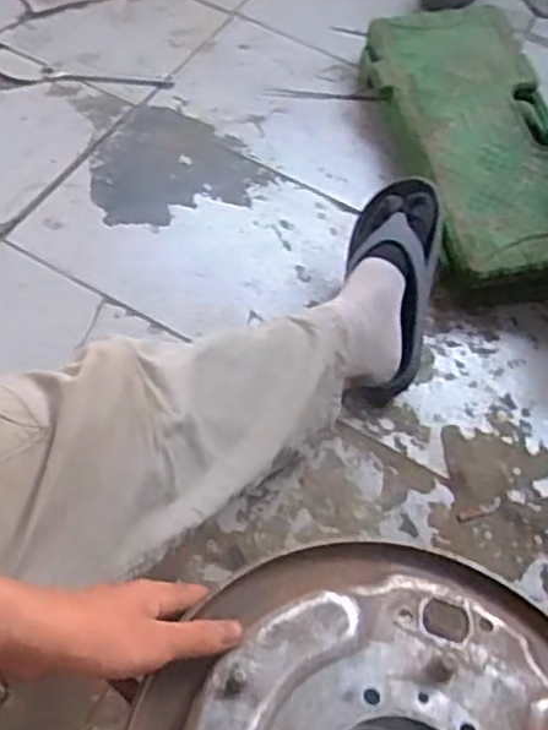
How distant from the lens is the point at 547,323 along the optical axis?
973 mm

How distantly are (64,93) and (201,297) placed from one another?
0.417 metres

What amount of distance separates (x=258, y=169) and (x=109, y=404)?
0.657 m

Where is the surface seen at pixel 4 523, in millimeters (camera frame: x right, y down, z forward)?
(-152, 89, 423)

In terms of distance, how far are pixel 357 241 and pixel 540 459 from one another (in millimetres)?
315

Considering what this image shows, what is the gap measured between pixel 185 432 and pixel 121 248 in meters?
0.459

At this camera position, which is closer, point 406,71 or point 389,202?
point 389,202

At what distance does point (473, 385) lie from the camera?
0.911 metres

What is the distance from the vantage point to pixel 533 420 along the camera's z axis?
889mm

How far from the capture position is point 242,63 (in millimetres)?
1186

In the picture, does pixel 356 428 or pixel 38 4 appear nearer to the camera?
pixel 356 428

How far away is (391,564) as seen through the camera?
1.653 feet

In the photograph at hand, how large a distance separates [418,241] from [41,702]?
1.946 feet

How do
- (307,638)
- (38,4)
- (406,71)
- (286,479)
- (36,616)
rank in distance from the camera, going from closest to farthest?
1. (36,616)
2. (307,638)
3. (286,479)
4. (406,71)
5. (38,4)

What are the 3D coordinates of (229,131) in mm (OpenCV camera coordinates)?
(-64, -323, 1099)

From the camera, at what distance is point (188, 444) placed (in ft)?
1.873

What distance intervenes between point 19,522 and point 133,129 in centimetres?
78.1

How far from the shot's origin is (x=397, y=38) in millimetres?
1131

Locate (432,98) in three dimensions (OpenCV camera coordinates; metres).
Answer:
(0.203, -0.346, 1.057)

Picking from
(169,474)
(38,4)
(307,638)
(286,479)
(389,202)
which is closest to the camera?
(307,638)

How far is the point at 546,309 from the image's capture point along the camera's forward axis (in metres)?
0.983

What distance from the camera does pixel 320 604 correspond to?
1.548 ft

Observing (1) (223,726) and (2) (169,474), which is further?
(2) (169,474)
